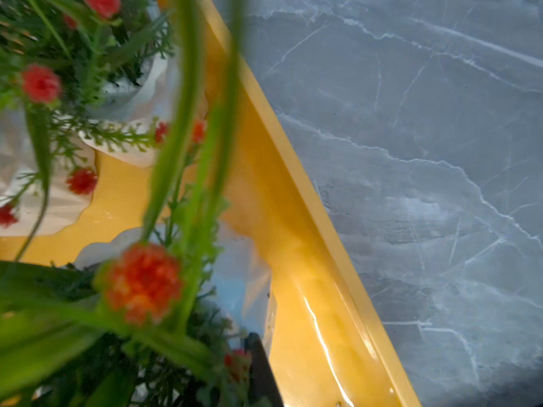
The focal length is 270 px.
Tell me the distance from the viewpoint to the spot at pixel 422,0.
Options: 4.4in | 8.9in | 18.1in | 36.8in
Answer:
8.9in
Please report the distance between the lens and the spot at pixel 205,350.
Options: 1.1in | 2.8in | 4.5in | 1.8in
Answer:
2.8in
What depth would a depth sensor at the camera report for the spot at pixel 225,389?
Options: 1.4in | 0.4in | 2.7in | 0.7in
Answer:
2.7in
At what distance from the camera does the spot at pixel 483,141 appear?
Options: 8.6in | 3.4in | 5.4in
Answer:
8.6in
